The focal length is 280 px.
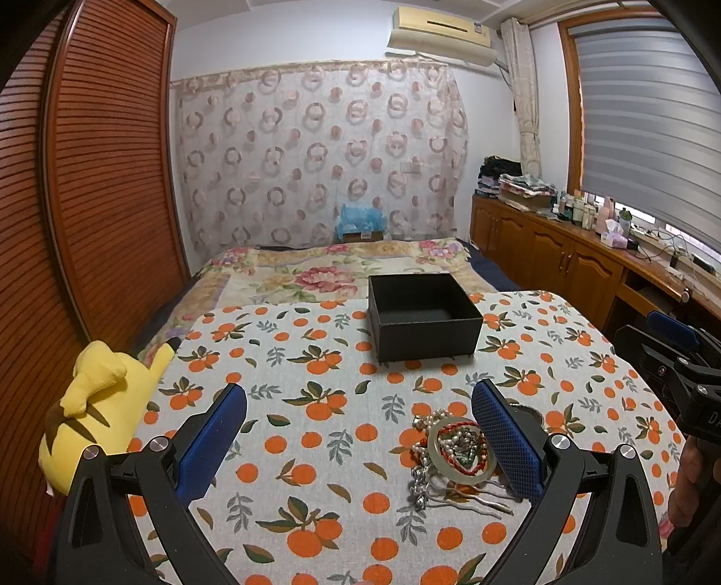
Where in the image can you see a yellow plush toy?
(93, 404)

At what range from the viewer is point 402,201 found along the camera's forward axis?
2.147 m

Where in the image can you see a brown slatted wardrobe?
(86, 178)

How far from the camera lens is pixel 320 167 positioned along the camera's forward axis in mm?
1966

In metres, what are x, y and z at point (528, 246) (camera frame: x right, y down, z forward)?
(1.100, -0.312, 1.584)

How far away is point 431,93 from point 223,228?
6.518 ft

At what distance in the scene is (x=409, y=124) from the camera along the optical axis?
1.873 meters

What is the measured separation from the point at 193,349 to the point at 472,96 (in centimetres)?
253.5

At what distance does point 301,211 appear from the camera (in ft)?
6.838

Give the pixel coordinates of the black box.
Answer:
(421, 320)

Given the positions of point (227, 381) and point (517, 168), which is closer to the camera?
point (227, 381)

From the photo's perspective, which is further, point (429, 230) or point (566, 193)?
point (429, 230)

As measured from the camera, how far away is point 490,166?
6.351 ft

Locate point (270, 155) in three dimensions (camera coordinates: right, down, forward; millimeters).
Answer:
(-666, -1037, 1846)

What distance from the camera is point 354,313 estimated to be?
1.395 ft

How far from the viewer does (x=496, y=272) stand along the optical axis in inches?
50.30

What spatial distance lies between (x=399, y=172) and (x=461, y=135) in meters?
0.629

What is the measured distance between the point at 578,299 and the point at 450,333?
4.518 feet

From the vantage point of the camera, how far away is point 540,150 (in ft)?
5.529

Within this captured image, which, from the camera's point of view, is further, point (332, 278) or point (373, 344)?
point (332, 278)
